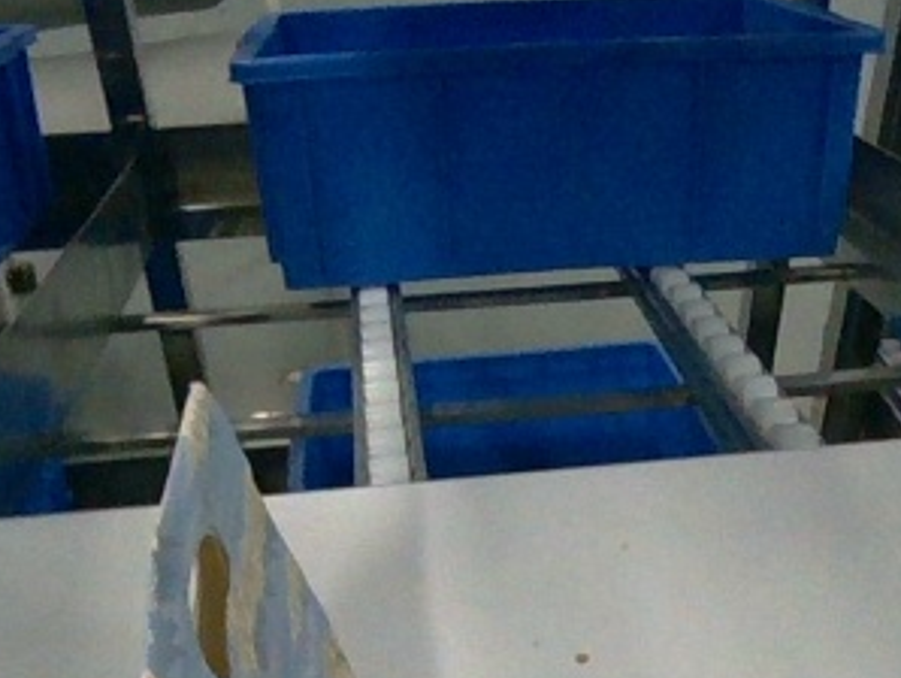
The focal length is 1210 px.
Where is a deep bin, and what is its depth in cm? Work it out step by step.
Location: (681, 180)
Edge pixels: (256, 152), (851, 117)
Apparent size = √((851 - 256)² + (152 - 117)²) = 596 px
Physical size ≈ 43.3 cm
Depth = focal length × physical size / apparent size = 1210 × 43.3 / 596 = 87.9 cm
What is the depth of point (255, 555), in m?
0.323
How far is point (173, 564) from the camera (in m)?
0.265
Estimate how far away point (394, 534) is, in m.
0.511
